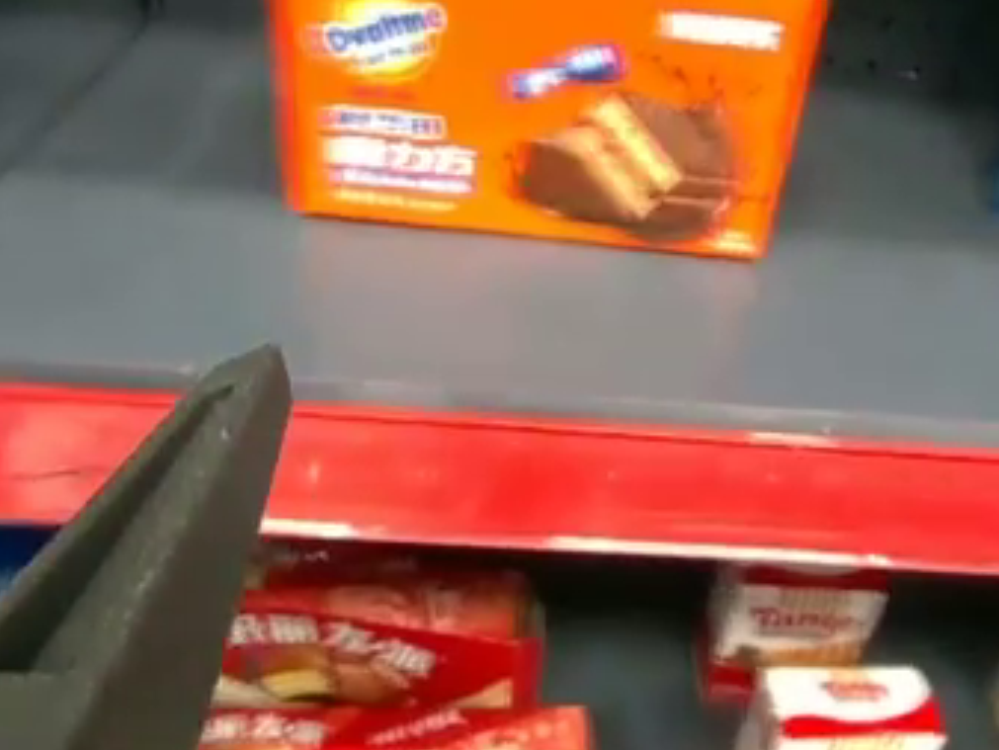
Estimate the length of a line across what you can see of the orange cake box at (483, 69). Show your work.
Actual span ≈ 18.2 cm
Edge pixels: (277, 48), (802, 103)
Span in pixels = √((802 − 277)² + (103 − 48)²) = 528 px
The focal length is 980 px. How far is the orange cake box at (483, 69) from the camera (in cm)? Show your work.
Depth = focal length × actual span / span in pixels = 980 × 18.2 / 528 = 33.8 cm
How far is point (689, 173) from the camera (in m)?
0.357
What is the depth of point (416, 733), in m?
0.506
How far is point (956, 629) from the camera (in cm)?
71.7
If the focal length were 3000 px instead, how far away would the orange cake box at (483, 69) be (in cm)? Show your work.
Depth = focal length × actual span / span in pixels = 3000 × 18.2 / 528 = 103.4 cm
